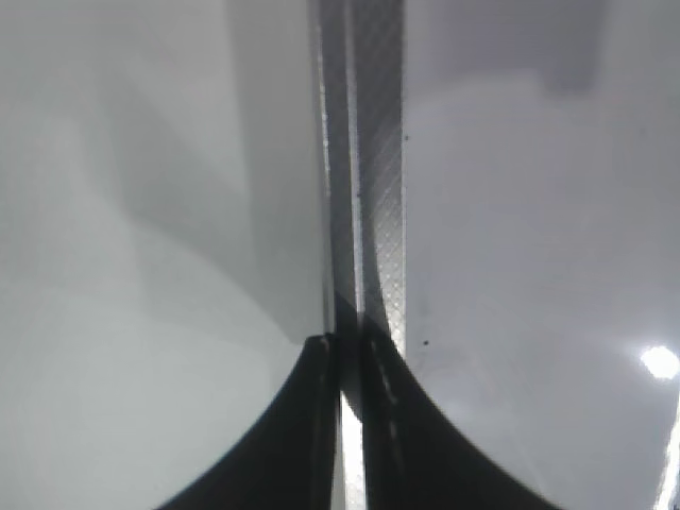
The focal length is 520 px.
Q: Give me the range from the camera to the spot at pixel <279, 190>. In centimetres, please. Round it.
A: 13 centimetres
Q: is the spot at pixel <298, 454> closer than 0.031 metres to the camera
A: no
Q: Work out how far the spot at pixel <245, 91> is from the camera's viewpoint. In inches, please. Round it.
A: 5 inches
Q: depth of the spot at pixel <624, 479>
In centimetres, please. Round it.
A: 18 centimetres
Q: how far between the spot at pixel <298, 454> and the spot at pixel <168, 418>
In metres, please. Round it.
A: 0.09 metres
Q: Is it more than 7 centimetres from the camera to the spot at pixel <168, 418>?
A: yes
